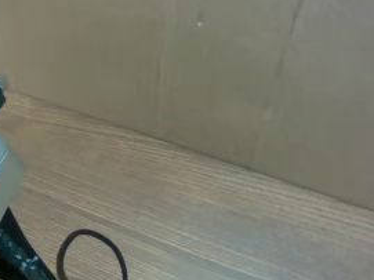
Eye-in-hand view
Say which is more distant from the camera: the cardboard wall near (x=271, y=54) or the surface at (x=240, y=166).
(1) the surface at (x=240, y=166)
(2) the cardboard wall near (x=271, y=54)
(1)
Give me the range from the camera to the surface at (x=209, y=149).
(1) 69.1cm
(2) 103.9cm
(1)
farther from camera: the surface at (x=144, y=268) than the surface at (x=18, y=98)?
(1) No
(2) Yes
(1)
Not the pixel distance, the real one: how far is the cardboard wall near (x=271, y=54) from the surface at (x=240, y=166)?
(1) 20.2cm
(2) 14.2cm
(1)
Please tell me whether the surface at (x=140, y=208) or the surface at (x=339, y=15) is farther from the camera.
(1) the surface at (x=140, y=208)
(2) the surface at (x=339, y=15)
(1)
